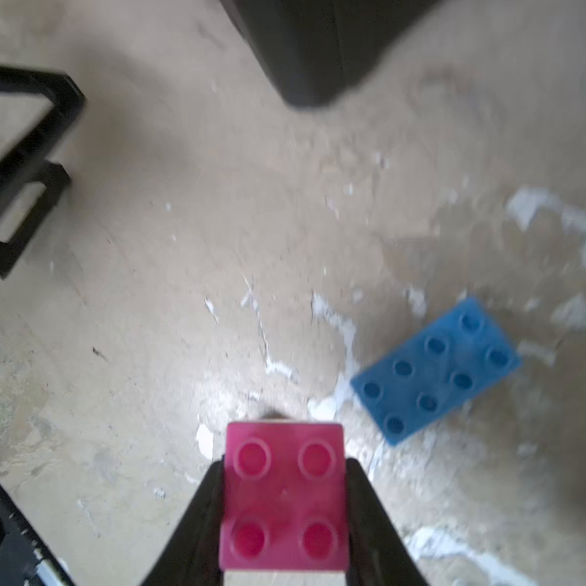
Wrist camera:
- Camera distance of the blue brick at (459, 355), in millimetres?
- The depth is 139 millimetres.
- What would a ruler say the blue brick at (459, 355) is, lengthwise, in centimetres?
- It measures roughly 6.3 centimetres.
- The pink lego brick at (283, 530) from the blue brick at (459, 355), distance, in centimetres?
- Looks like 9.9 centimetres.
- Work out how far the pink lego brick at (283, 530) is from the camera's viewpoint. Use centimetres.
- Maybe 8.1 centimetres.
